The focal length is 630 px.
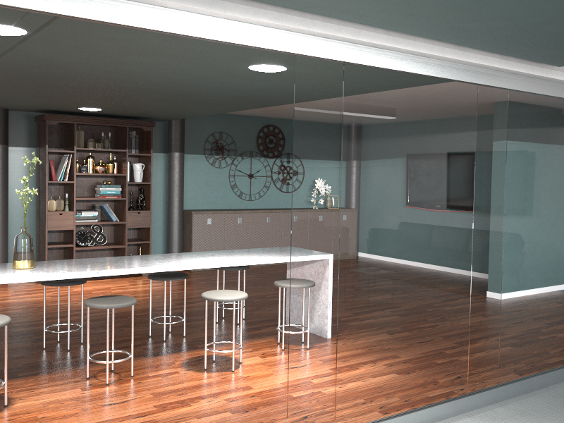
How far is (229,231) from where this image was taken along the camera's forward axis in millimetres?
8887

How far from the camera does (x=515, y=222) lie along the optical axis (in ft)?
12.3

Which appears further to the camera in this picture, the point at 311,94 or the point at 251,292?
the point at 251,292

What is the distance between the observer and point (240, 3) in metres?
2.51

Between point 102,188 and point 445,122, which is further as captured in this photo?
point 102,188

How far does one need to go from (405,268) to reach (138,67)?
7.37ft

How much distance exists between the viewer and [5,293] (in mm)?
6867

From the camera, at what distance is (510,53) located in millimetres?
3351

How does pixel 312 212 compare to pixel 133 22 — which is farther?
pixel 312 212

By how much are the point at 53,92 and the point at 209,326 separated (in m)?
2.52

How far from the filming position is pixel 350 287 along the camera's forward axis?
304cm

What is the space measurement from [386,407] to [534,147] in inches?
72.6

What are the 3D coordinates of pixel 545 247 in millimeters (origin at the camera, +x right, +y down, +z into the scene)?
(1690, 233, 3944)

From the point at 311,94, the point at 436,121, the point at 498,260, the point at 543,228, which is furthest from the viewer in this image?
the point at 543,228

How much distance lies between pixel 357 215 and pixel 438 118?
759 millimetres

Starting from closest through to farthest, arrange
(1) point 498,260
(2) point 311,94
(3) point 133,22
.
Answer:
(3) point 133,22 < (2) point 311,94 < (1) point 498,260

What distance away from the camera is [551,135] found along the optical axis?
3915mm

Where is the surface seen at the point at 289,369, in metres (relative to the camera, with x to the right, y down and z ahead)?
(0.03, 0.72, 2.87)

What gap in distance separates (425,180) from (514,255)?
920mm

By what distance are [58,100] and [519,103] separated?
453 cm

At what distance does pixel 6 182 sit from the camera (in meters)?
7.42

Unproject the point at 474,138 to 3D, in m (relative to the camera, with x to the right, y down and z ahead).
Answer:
(1.09, -0.41, 3.50)

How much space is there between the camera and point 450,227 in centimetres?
342
